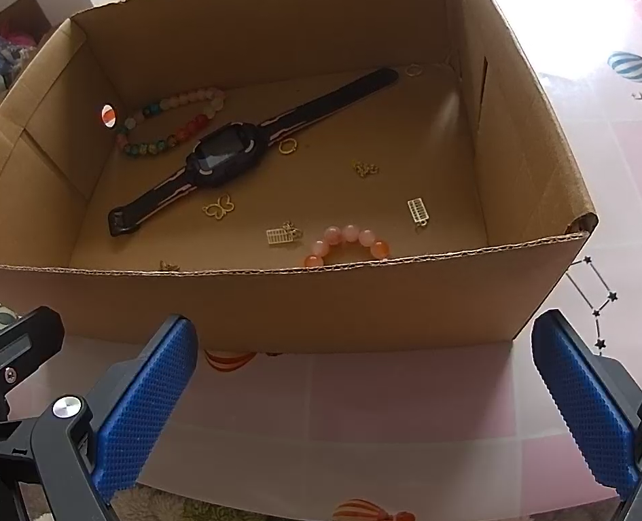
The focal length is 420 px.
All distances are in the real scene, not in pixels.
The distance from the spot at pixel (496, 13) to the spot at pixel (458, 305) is 0.121 m.
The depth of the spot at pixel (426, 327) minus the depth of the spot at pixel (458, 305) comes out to 0.026 m.
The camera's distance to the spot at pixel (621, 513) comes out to 0.047 m.
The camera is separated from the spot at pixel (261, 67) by 0.316 m.
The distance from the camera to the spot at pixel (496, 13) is 0.141 m.
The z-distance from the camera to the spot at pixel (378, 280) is 0.117 m.
